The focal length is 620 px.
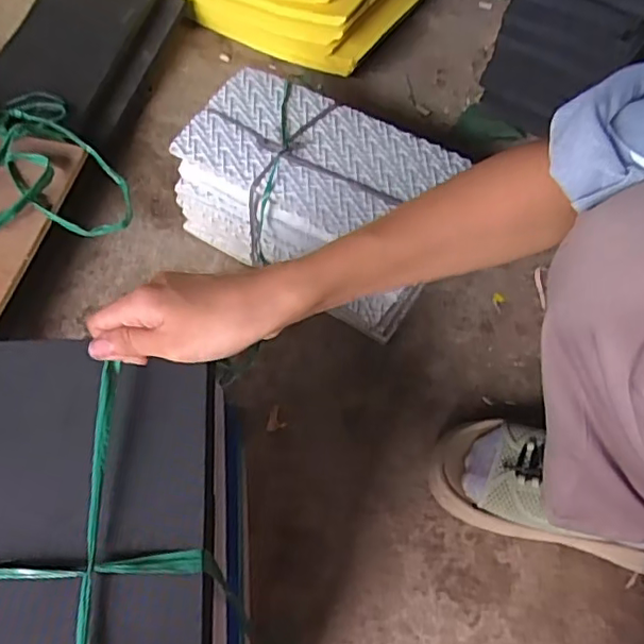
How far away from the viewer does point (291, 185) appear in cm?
62.8

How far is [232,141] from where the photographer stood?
65.3cm

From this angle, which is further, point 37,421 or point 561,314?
point 37,421

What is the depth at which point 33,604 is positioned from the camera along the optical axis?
1.044 ft

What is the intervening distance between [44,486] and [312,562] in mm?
294

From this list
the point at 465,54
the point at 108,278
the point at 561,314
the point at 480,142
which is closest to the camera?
the point at 561,314

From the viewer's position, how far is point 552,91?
0.80 meters

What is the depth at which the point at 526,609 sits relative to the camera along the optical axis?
55.3cm

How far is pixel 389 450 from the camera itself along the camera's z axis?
623mm

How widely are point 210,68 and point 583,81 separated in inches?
20.12

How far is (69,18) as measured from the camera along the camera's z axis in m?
0.83

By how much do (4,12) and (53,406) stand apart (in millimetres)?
839

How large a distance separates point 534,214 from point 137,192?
54.6 centimetres

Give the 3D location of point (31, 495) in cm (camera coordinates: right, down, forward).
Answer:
(-16.2, 9.7, 34.5)

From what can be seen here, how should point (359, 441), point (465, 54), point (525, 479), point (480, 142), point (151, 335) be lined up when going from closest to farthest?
point (151, 335)
point (525, 479)
point (359, 441)
point (480, 142)
point (465, 54)

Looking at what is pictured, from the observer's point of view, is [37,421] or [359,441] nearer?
[37,421]

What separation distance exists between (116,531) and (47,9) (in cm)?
76.8

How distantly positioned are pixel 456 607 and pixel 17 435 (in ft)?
1.32

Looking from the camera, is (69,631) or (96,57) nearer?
(69,631)

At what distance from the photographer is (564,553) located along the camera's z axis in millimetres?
579

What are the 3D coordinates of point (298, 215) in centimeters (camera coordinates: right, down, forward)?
(-2.4, -10.9, 63.4)

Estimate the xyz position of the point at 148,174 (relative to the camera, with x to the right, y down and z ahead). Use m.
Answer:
(-0.219, -0.185, 0.780)

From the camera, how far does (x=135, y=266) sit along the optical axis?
72.6 centimetres
